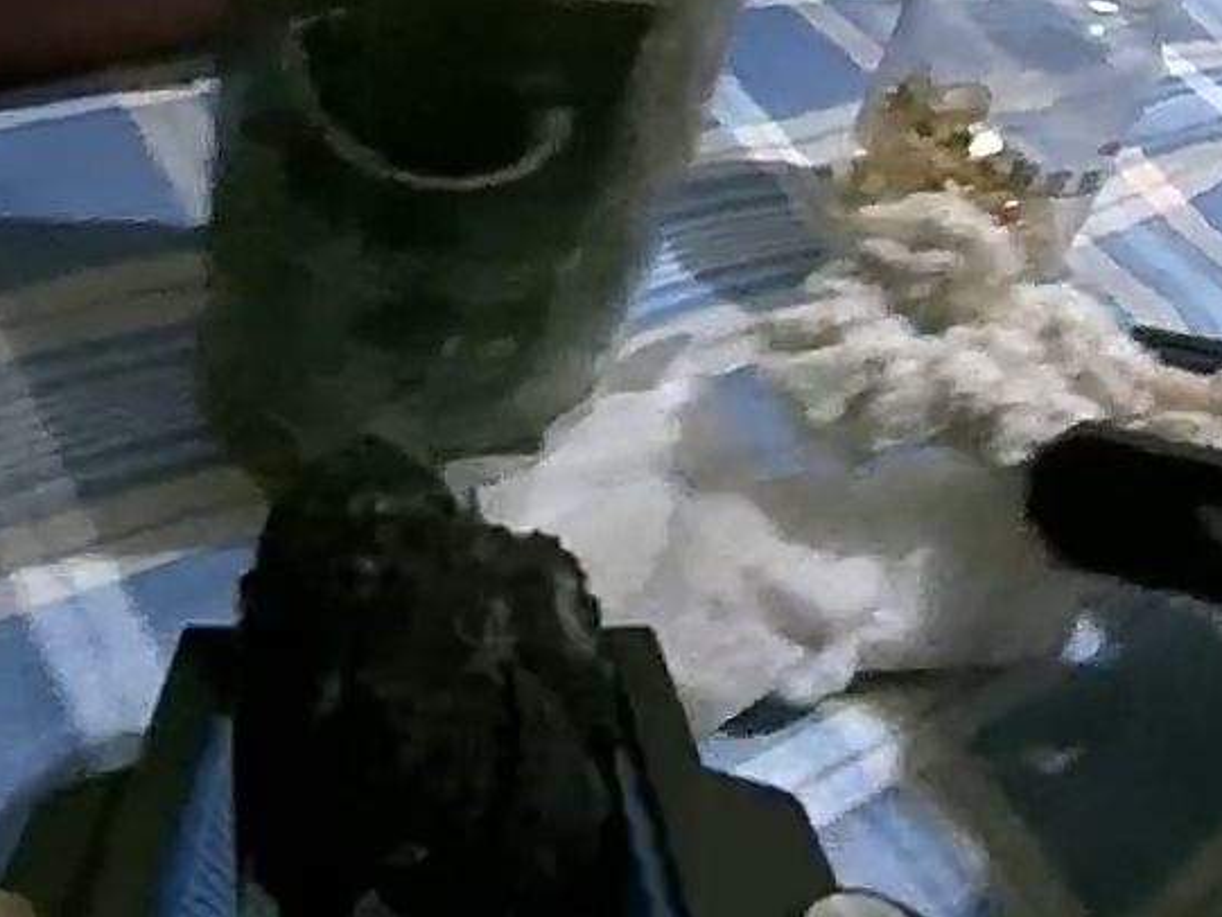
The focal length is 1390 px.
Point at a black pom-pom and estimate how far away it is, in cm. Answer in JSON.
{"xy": [430, 712], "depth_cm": 9.8}
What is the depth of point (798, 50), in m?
0.28
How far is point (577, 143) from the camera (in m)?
0.14
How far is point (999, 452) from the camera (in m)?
0.15
